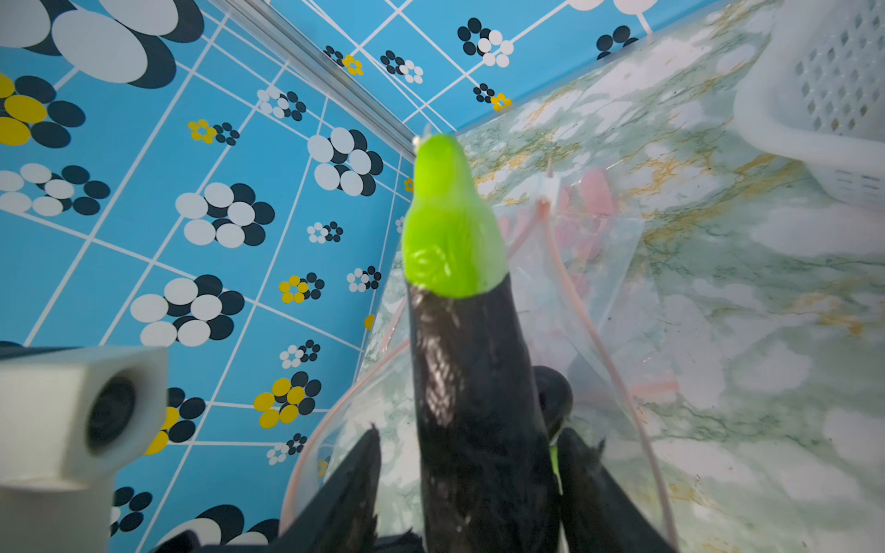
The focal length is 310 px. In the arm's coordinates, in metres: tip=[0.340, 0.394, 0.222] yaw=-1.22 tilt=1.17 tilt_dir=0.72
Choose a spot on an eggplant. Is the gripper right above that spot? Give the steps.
Eggplant: pixel (474, 383)
Going straight down, the gripper lands at: (461, 446)
Offset right in the picture ≈ 0.020 m
Offset up in the picture ≈ 0.011 m
Picture right, in the arm's axes = (cos(yaw), sin(yaw)) = (cos(-1.22), sin(-1.22)) = (0.344, -0.939)
Picture up, in the arm's axes = (-sin(yaw), cos(yaw)) = (0.939, 0.344)
Move = offset right · picture right + offset up · picture up = 0.020 · (0.344, -0.939) + 0.011 · (0.939, 0.344) = (0.017, -0.015) m
Goal = tip + move = (0.340, 0.394) + (0.017, -0.015) = (0.357, 0.379) m
Distance to move = √(0.017² + (-0.015)²) = 0.023 m
Lined up (within 0.02 m)? 0.023 ≥ 0.02, so no
